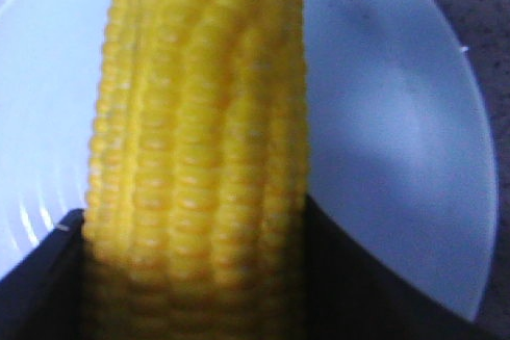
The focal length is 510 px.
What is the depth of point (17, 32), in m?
0.18
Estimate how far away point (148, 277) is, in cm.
8.7
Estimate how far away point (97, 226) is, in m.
0.09
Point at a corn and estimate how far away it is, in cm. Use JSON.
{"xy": [194, 282], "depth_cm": 8.6}
